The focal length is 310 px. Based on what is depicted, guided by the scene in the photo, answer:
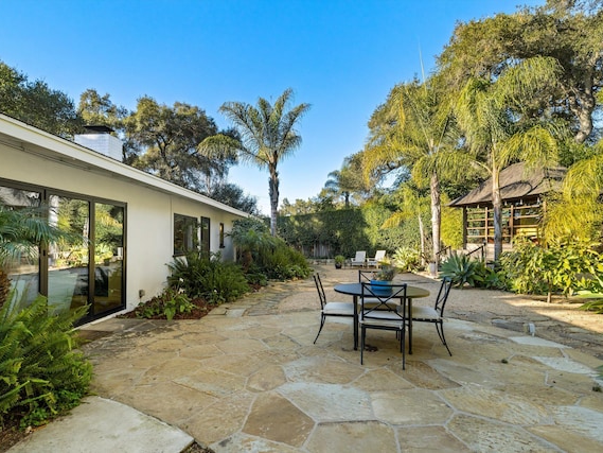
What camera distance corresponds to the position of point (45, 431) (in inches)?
83.9

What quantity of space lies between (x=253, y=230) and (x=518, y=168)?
1077 cm

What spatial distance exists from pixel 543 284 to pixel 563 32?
1195 cm

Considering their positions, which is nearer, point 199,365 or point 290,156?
point 199,365

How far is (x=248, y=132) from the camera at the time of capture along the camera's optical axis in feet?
42.6

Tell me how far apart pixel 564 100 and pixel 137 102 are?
23.4 metres

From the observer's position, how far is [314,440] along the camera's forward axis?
83.7 inches

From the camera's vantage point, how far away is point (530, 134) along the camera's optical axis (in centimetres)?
823

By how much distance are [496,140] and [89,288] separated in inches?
402

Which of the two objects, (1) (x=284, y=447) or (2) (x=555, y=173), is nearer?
(1) (x=284, y=447)

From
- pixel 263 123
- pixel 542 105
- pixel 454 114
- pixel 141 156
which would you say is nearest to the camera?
pixel 454 114

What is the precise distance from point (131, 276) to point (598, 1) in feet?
62.0

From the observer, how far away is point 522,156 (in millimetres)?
8372

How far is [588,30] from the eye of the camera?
493 inches

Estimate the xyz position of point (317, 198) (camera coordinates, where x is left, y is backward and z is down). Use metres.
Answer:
(-1.49, -30.28, -2.65)

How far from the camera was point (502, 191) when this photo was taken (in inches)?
470

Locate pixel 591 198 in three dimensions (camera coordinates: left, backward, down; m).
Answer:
(-7.21, -8.03, -0.69)

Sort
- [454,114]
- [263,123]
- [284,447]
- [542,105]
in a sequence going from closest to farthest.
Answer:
[284,447], [454,114], [263,123], [542,105]

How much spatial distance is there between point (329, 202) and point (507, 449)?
23.4m

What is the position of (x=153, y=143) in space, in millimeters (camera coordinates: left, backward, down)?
(9830, -20479, -5465)

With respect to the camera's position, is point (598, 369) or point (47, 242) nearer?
point (47, 242)

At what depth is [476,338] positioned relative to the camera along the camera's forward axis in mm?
4462

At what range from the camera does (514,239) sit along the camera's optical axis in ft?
25.5
